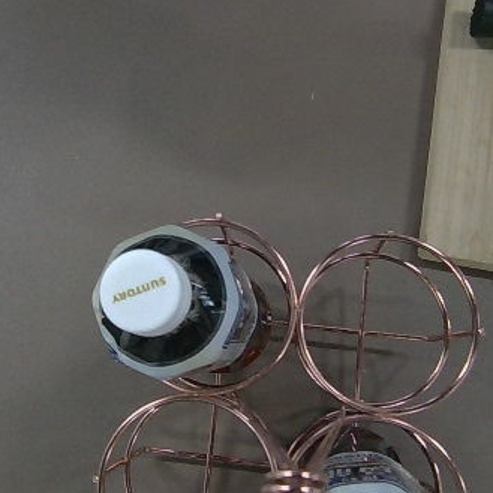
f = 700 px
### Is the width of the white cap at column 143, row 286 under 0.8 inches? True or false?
false

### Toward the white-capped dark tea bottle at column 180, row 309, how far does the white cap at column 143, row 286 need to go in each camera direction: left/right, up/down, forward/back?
0.6 inches right, 0.4 inches down and 0.1 inches back

